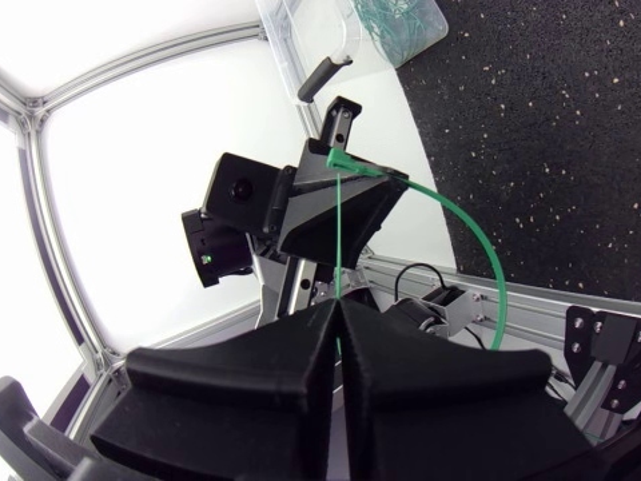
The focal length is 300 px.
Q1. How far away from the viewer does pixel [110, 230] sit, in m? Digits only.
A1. 0.622

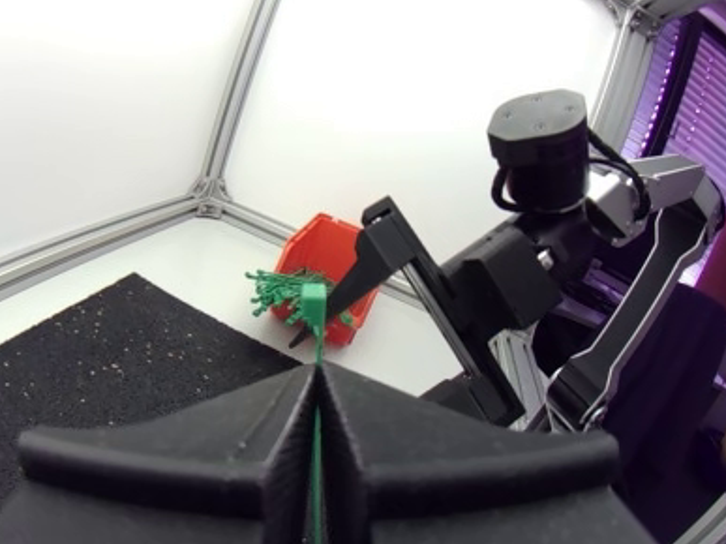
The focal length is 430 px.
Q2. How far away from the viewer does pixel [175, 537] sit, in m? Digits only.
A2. 0.032

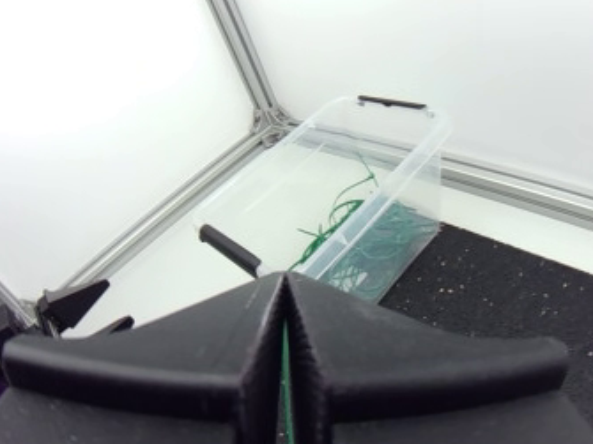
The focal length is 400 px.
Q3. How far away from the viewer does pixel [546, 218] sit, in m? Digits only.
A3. 0.499

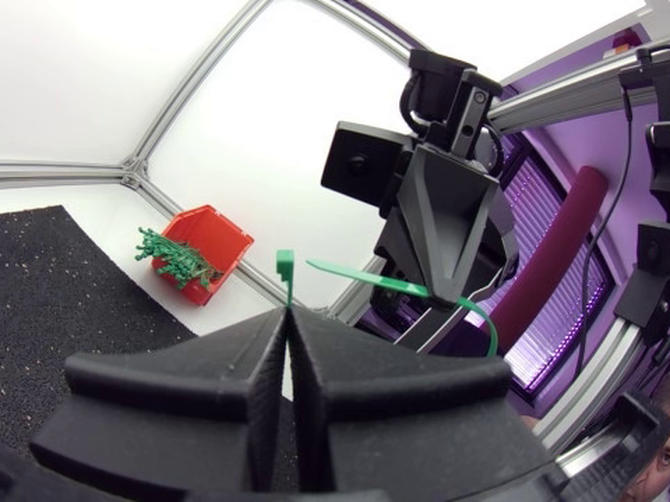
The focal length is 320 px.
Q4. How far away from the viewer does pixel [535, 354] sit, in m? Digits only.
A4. 2.929

